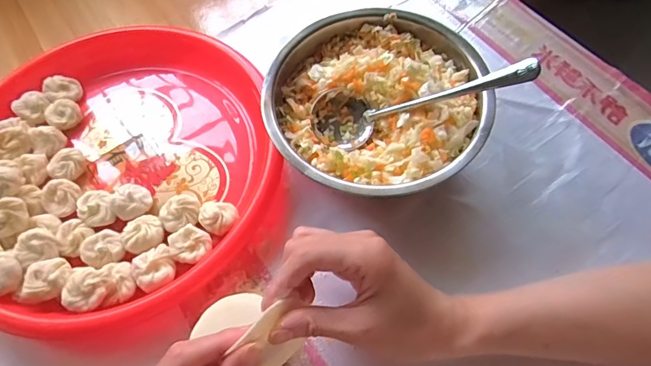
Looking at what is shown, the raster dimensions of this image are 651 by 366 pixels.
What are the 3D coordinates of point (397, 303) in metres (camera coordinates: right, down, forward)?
(0.045, 0.074, 0.262)

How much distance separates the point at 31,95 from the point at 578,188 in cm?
53.0

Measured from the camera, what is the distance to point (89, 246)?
1.150 feet

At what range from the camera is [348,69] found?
364 mm

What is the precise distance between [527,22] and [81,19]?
0.524 meters

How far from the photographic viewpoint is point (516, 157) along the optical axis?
1.269 feet

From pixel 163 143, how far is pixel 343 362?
0.853ft

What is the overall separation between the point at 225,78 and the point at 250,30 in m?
0.094

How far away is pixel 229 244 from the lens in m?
0.342

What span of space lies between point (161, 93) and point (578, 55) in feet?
1.449

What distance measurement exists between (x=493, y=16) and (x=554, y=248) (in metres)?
0.274

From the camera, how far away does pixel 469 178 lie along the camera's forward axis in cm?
37.9

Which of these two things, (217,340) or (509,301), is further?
(509,301)

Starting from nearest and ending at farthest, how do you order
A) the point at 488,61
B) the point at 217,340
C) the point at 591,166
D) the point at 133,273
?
the point at 217,340
the point at 133,273
the point at 591,166
the point at 488,61

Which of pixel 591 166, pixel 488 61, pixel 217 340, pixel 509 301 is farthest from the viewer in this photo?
pixel 488 61

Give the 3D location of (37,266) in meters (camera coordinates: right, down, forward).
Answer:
(-0.219, 0.063, 0.332)

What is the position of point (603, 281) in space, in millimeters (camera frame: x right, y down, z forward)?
(198, 70, 299)

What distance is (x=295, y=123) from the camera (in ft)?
1.196

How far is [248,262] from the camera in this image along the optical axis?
0.365 meters

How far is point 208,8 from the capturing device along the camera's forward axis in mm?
503

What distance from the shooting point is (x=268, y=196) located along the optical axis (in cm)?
35.3

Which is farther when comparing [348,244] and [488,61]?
[488,61]
